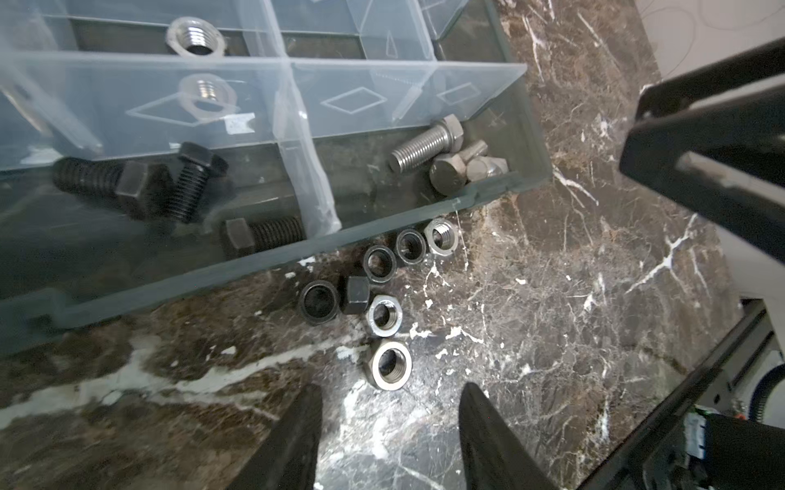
Is the gripper situated to the left of the grey organizer box at column 91, row 266?
(A) Yes (B) No

(B)

In terms of the image's left and right, which way does the silver nut at column 388, row 364 go to reach the grey organizer box at column 91, row 266?
(A) right (B) left

(B)

Measured from the grey organizer box at column 91, row 266, is the silver nut at column 388, row 364 up or down in the camera frame?
(A) down (B) up

(A)

Does moving the gripper forward 10 cm result in the fingertips stopping short of the silver nut at column 388, row 364?
(A) No (B) Yes

(A)

